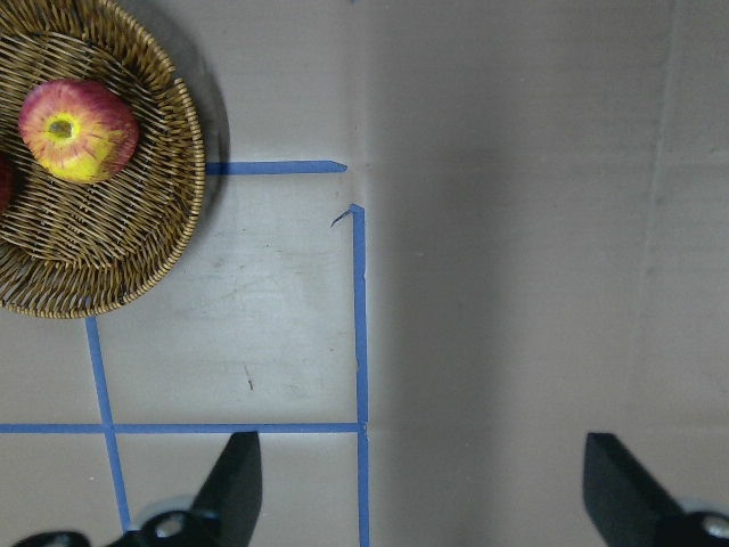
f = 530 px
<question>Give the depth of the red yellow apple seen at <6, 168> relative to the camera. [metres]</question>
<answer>approximately 0.414 metres</answer>
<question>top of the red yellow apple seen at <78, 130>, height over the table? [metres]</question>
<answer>approximately 0.055 metres</answer>
